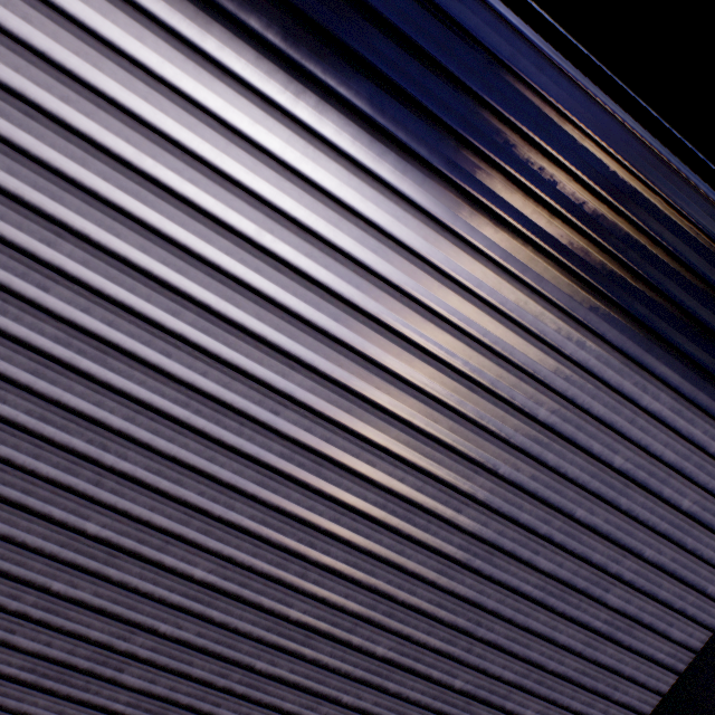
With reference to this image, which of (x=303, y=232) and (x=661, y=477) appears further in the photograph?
(x=661, y=477)

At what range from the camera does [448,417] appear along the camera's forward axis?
139 centimetres

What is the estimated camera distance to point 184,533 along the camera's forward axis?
136 centimetres

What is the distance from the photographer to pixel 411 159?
122 cm

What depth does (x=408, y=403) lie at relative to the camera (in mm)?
1365

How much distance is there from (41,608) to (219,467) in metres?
0.86

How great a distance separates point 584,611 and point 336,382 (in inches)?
61.9

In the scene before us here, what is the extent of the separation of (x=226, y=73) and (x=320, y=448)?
4.21 ft

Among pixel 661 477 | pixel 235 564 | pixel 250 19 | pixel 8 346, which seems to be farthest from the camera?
pixel 661 477

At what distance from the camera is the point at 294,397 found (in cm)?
131

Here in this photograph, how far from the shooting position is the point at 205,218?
1.18 meters

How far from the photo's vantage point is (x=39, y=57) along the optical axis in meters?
1.05

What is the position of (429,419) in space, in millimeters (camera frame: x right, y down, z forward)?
(279, 240, 1386)

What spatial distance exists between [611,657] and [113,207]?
2804 mm

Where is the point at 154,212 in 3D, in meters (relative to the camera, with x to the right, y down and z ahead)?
(-0.66, -0.47, 1.16)

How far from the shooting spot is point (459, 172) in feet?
4.07

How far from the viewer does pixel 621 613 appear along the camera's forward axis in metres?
1.66

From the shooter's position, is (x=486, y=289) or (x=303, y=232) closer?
(x=303, y=232)

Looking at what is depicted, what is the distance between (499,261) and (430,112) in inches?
22.0

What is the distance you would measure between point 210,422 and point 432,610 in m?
1.23

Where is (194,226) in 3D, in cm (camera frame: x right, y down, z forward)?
(-54, -43, 118)

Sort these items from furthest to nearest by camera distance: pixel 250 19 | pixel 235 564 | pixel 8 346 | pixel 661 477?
pixel 661 477
pixel 235 564
pixel 8 346
pixel 250 19

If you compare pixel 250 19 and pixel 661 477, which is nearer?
pixel 250 19
